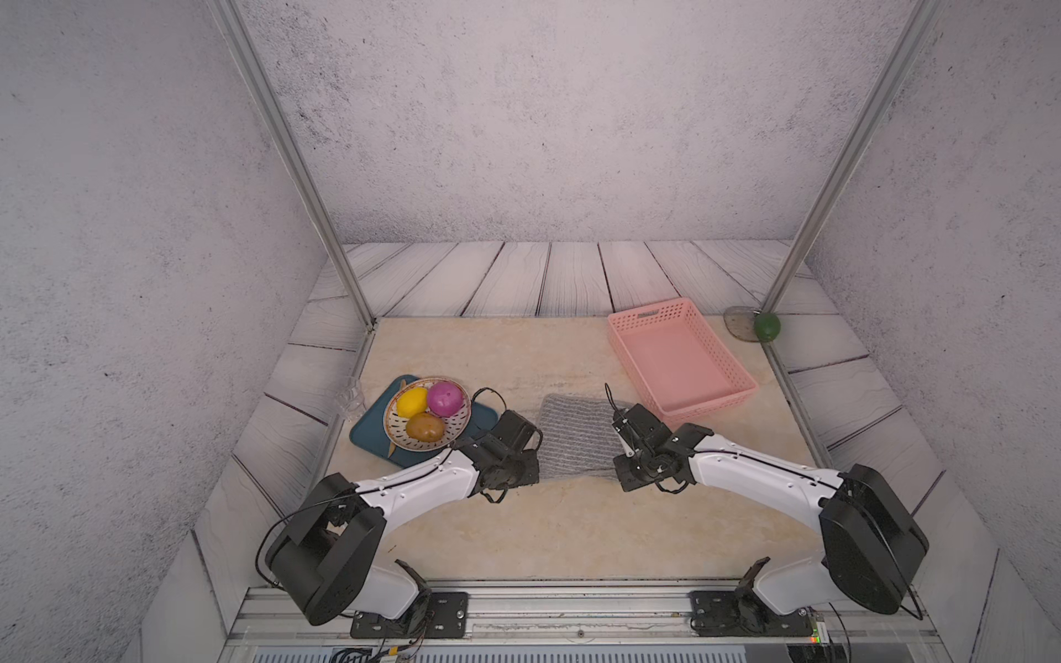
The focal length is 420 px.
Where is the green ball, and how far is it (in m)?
(767, 326), 1.164 m
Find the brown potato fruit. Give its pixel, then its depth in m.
(426, 427), 0.940 m
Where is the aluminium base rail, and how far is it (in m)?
(500, 615), 0.759 m
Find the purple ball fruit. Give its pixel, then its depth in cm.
(445, 398), 97.5 cm
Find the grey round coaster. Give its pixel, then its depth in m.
(741, 321), 1.229 m
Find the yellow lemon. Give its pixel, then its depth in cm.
(413, 401), 99.7 cm
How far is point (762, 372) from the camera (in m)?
1.111
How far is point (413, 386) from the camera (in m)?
1.036
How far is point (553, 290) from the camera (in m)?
1.194
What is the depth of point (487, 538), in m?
0.839
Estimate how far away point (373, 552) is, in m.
0.448
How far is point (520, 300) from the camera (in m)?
1.227
